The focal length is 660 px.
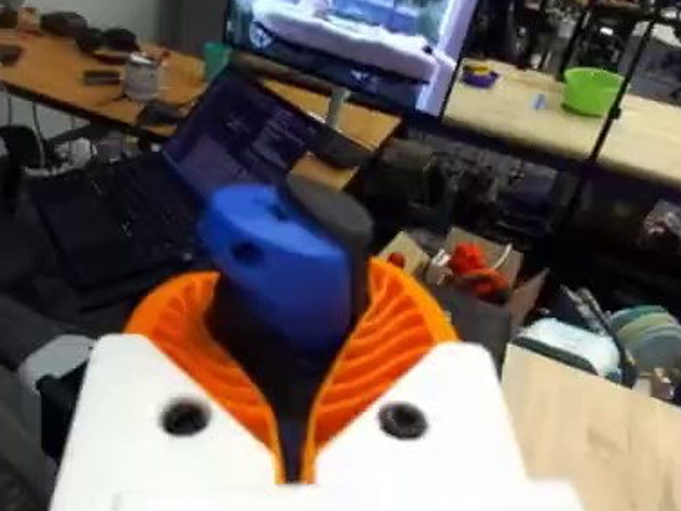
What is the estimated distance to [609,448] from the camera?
2.522 feet

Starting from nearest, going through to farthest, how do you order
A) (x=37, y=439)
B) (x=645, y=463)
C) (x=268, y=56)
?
(x=37, y=439), (x=645, y=463), (x=268, y=56)

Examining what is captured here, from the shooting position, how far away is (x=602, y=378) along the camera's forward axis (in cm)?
87.3

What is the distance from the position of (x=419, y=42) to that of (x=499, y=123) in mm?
673

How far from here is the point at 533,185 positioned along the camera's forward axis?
2.896 m

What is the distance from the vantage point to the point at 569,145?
1990 millimetres

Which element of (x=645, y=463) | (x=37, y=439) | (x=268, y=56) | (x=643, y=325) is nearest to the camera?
(x=37, y=439)

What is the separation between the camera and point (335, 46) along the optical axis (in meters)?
1.546

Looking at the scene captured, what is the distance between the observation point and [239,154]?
1053 mm

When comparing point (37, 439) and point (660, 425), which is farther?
point (660, 425)

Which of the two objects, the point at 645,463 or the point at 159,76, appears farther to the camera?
the point at 159,76

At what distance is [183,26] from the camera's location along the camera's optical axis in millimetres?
3521

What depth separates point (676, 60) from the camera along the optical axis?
567.6 centimetres

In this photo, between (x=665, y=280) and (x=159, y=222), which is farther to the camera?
(x=665, y=280)

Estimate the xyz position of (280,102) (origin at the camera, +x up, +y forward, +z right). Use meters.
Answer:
(0.245, 1.042, -0.096)

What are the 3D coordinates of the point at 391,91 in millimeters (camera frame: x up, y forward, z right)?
(378, 1526, 113)

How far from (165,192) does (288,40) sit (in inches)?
26.98

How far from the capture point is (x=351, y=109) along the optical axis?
6.348 feet

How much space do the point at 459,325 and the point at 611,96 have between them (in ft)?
5.674

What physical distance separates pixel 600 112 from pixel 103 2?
2251mm

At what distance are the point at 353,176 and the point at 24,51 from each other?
1122 mm

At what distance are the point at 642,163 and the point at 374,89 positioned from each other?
33.97 inches

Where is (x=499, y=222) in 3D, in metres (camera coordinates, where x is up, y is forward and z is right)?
(0.132, 2.719, 0.627)
